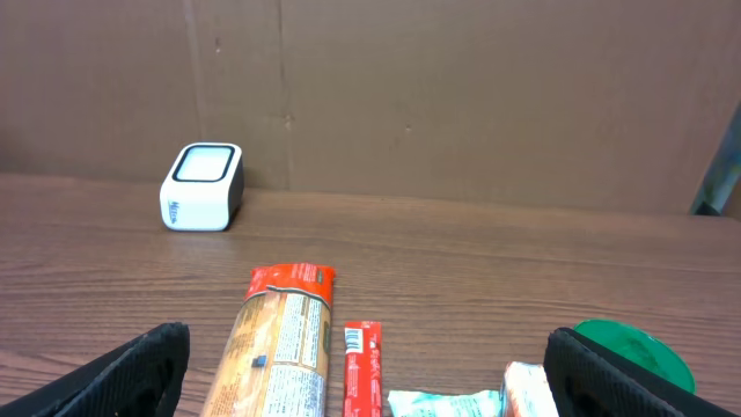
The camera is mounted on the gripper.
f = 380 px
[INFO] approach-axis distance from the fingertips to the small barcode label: 0.188 meters
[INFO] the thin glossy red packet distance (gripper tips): 0.224 meters
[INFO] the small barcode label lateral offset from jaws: left: 0.013 meters
